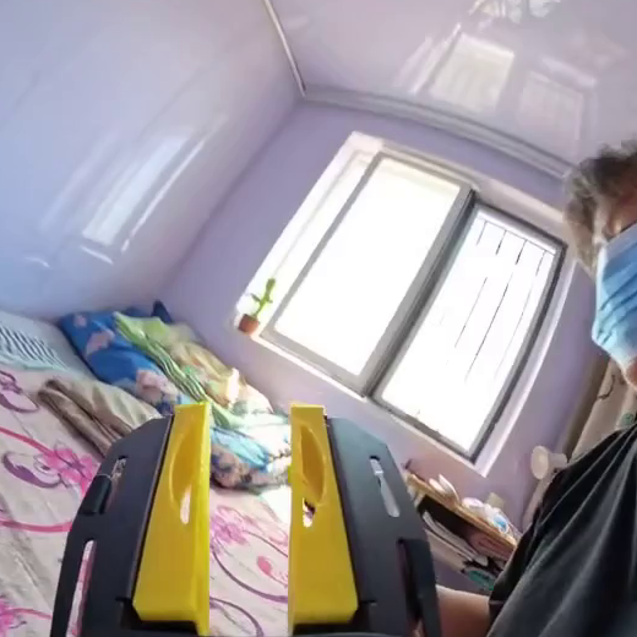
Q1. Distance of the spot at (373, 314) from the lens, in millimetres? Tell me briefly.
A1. The spot at (373, 314) has a depth from the camera of 2480 millimetres.

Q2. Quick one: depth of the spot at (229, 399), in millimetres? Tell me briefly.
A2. Looking through the camera, the spot at (229, 399) is about 1696 millimetres away.

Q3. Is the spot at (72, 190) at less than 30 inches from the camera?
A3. Nope.

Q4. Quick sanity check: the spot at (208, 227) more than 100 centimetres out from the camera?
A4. Yep.

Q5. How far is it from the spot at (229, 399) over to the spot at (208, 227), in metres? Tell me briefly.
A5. The spot at (208, 227) lies at a distance from the spot at (229, 399) of about 1.646 metres.

